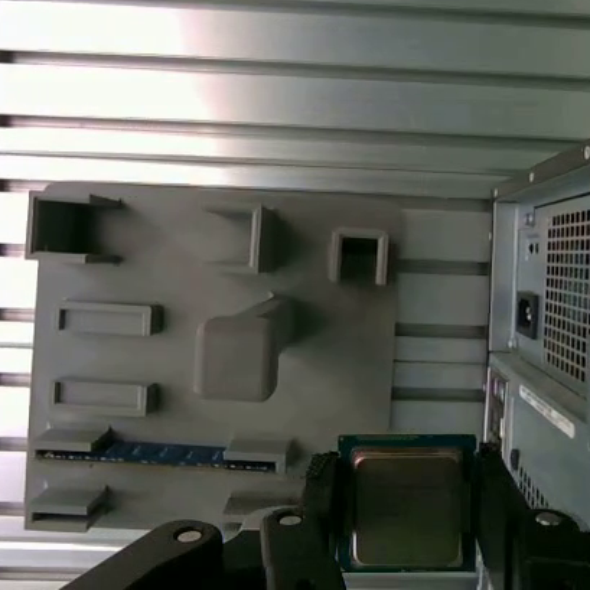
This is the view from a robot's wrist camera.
Question: How much is the width of the grey fixture block at 238,348, in inches?
Answer: around 1.2 inches

Question: How far does the camera sit from the grey fixture block at 238,348, in inches?
Answer: around 8.2 inches

